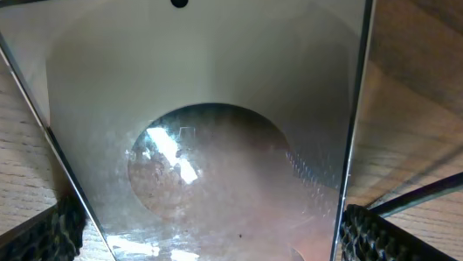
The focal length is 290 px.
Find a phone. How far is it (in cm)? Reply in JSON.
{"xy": [186, 67], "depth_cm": 6.3}
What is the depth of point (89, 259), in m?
0.107
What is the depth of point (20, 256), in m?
0.071
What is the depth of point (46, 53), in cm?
5.9
